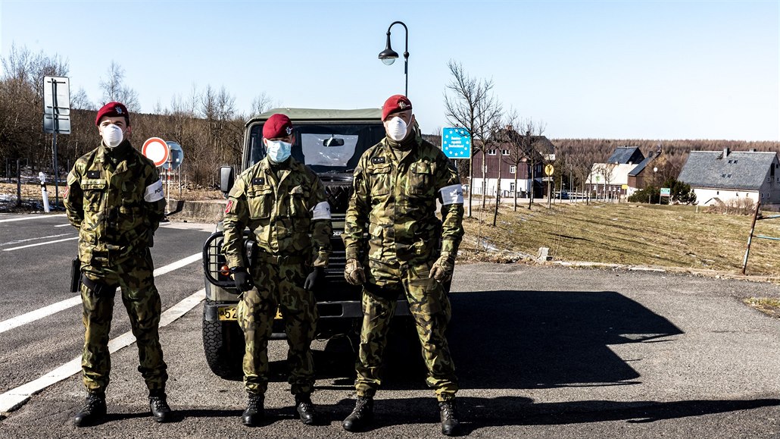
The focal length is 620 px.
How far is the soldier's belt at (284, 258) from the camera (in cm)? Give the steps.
Edges: (253, 257), (309, 261)
Physical span: about 38.4 cm
Apparent span = sqrt((309 - 253)^2 + (261 - 257)^2) = 56 px
Distance = focal length * physical span / apparent span = 620 * 38.4 / 56 = 425.1 cm
